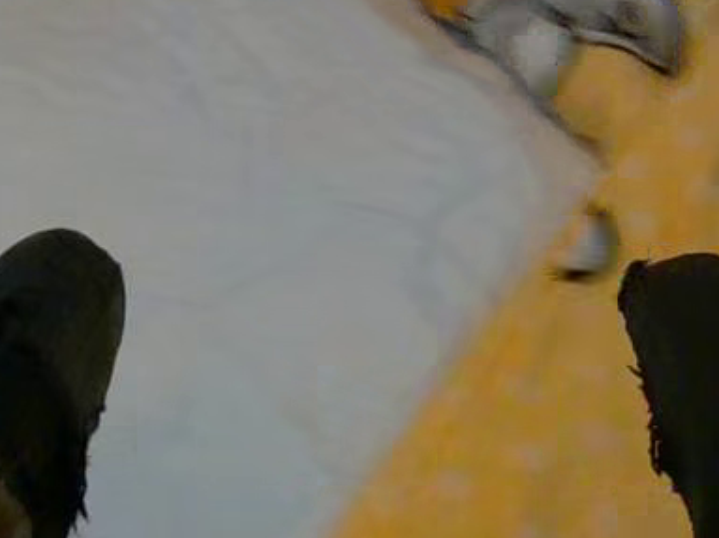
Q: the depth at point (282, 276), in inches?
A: 12.5 in.
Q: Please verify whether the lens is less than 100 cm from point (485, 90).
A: Yep.
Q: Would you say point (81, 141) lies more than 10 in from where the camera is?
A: Yep.
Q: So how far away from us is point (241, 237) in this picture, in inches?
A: 13.1 in.
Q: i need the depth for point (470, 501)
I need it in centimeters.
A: 24.1 cm.
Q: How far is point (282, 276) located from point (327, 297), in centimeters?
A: 2.2 cm.
